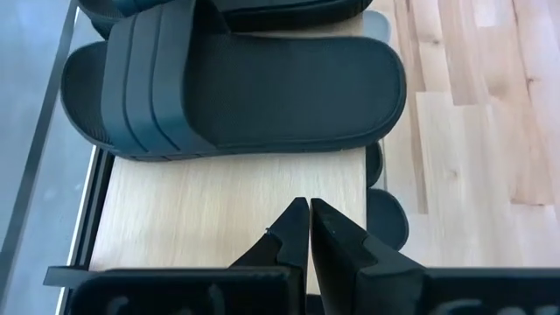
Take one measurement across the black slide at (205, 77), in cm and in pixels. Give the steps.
Real size ≈ 24.2 cm
Opposite edges: (61, 86), (401, 67)
Size in the image = √((401 - 61)² + (86 - 67)²) = 341 px
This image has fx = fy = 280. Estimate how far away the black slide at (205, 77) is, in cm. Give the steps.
Depth = focal length × real size / size in the image = 280 × 24.2 / 341 = 19.9 cm
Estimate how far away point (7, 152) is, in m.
1.586
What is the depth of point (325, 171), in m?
0.205
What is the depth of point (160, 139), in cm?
18.2
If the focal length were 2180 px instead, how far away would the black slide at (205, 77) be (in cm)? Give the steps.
Depth = focal length × real size / size in the image = 2180 × 24.2 / 341 = 154.7 cm
